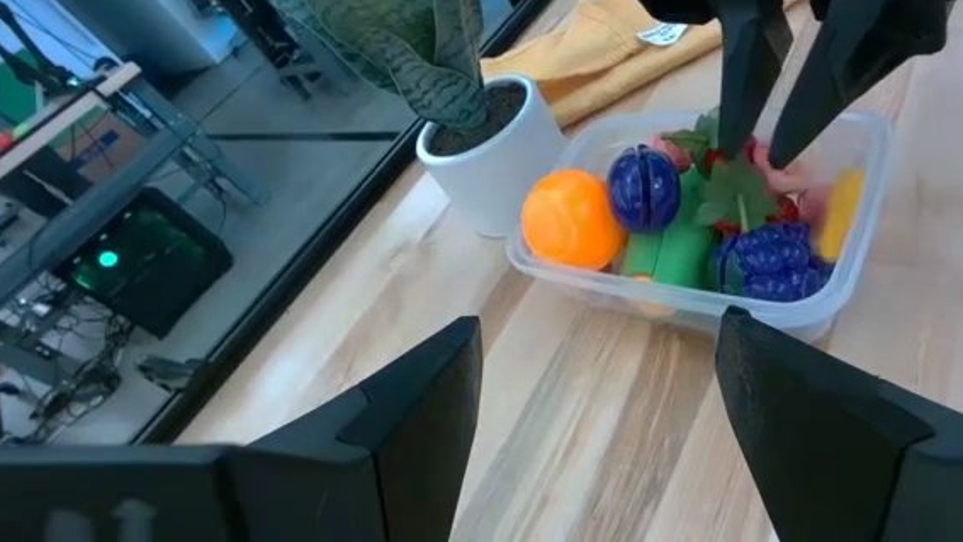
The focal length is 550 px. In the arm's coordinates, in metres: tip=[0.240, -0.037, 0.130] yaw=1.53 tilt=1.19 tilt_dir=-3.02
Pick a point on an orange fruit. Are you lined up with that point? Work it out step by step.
Orange fruit: pixel (574, 220)
Going straight down, the gripper lands: below the image
Gap right in the image ≈ -0.029 m
Gap up in the image ≈ 0.137 m
Image right, in the arm's axes = (cos(yaw), sin(yaw)) = (cos(1.53), sin(1.53)) = (0.041, 0.999)
Image up, in the arm's axes = (-sin(yaw), cos(yaw)) = (-0.999, 0.041)
Move = gap right * image right + gap up * image up = -0.029 * (0.041, 0.999) + 0.137 * (-0.999, 0.041) = (-0.138, -0.023) m
New position = tip + move = (0.240, -0.037) + (-0.138, -0.023) = (0.102, -0.060) m
Length of the move = sqrt((-0.138)^2 + (-0.023)^2) = 0.140 m
Lined up (within 0.02 m)? 0.140 >= 0.02, so no
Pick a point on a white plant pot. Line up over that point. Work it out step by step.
White plant pot: pixel (498, 152)
Going straight down, the gripper lands: below the image
Gap right in the image ≈ -0.077 m
Gap up in the image ≈ 0.225 m
Image right, in the arm's axes = (cos(yaw), sin(yaw)) = (cos(1.53), sin(1.53)) = (0.041, 0.999)
Image up, in the arm's axes = (-sin(yaw), cos(yaw)) = (-0.999, 0.041)
Move = gap right * image right + gap up * image up = -0.077 * (0.041, 0.999) + 0.225 * (-0.999, 0.041) = (-0.228, -0.068) m
New position = tip + move = (0.240, -0.037) + (-0.228, -0.068) = (0.012, -0.105) m
Length of the move = sqrt((-0.228)^2 + (-0.068)^2) = 0.238 m
Lined up before the move (within 0.02 m)? 0.238 >= 0.02, so no
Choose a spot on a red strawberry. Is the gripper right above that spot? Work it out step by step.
Red strawberry: pixel (785, 209)
Going straight down, the gripper lands: below the image
Gap right in the image ≈ 0.068 m
Gap up in the image ≈ 0.135 m
Image right, in the arm's axes = (cos(yaw), sin(yaw)) = (cos(1.53), sin(1.53)) = (0.041, 0.999)
Image up, in the arm's axes = (-sin(yaw), cos(yaw)) = (-0.999, 0.041)
Move = gap right * image right + gap up * image up = 0.068 * (0.041, 0.999) + 0.135 * (-0.999, 0.041) = (-0.132, 0.073) m
New position = tip + move = (0.240, -0.037) + (-0.132, 0.073) = (0.108, 0.036) m
Length of the move = sqrt((-0.132)^2 + 0.073^2) = 0.151 m
Lined up (within 0.02 m)? 0.151 >= 0.02, so no
